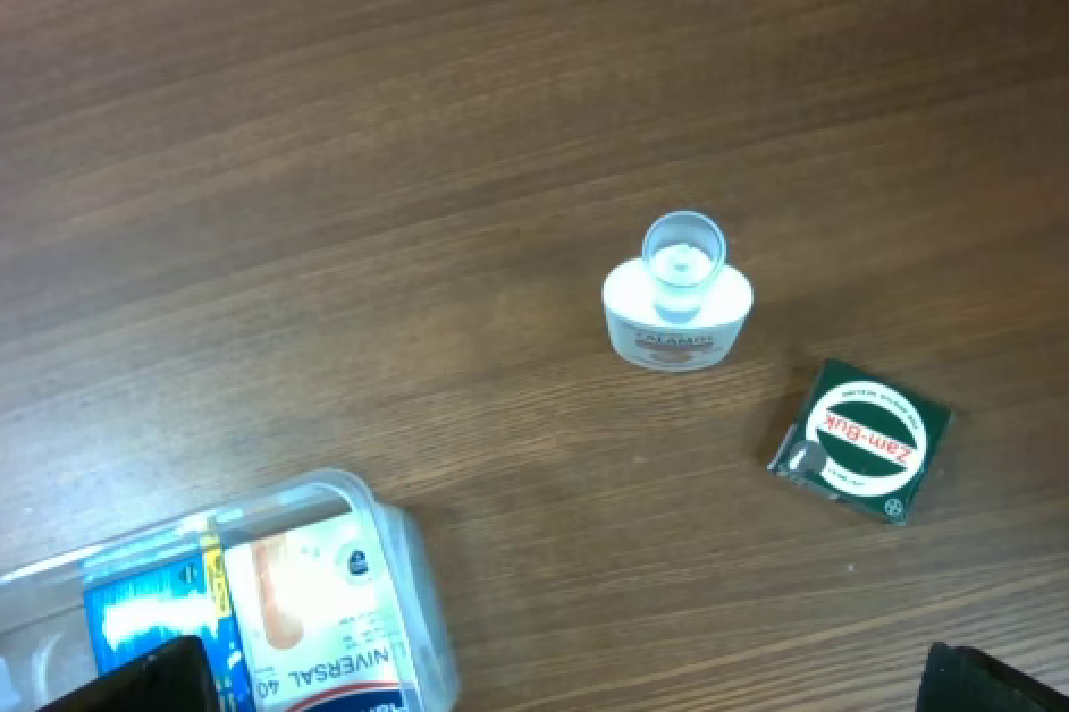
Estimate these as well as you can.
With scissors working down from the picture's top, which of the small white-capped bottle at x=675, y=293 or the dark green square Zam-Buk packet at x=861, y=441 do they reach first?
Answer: the small white-capped bottle
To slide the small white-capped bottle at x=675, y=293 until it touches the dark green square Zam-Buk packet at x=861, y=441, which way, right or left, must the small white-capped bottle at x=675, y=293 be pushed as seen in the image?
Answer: right
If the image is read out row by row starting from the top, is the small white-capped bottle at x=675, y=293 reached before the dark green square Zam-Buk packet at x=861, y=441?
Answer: yes
